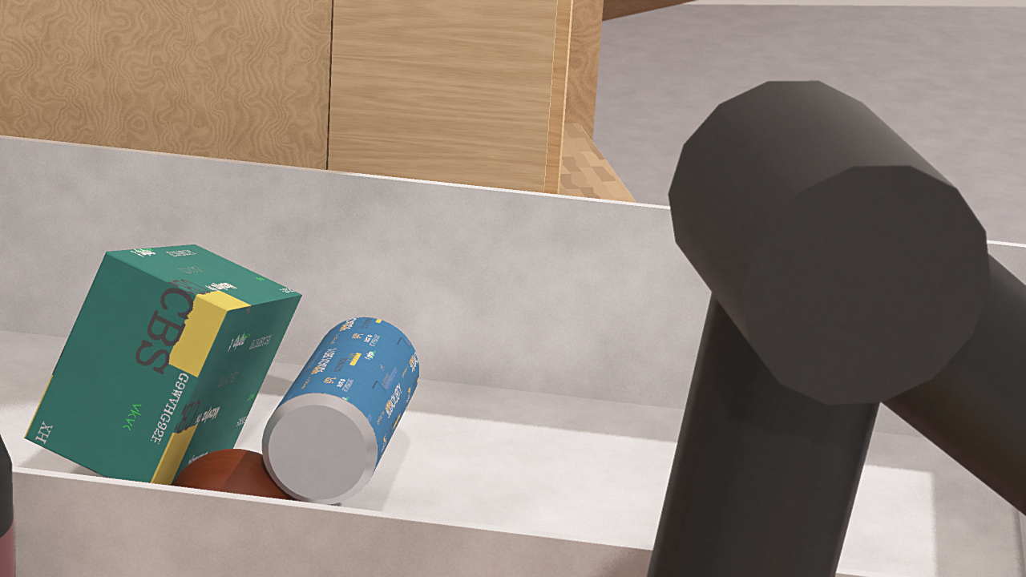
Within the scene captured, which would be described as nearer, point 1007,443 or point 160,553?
point 1007,443

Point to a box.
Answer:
[161,362]

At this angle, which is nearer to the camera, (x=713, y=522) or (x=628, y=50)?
(x=713, y=522)

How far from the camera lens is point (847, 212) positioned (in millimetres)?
610

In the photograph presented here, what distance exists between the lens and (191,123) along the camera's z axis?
1370 millimetres

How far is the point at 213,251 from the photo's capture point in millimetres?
1338

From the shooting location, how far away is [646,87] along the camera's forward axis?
5081mm

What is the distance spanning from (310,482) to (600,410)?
0.285 meters

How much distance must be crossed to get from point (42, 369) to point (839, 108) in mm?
769

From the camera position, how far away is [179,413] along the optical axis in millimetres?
1071

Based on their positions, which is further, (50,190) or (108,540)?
(50,190)

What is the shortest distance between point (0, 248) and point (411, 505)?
315 mm

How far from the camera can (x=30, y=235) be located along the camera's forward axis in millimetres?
1351

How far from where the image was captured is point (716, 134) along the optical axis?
0.661 m

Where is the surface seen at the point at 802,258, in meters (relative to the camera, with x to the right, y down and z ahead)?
(0.074, -0.008, 0.612)

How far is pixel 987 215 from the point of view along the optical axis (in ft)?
14.579

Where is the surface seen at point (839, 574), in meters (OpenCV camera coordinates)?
(0.125, 0.110, 0.914)

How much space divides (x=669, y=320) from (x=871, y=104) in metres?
3.837
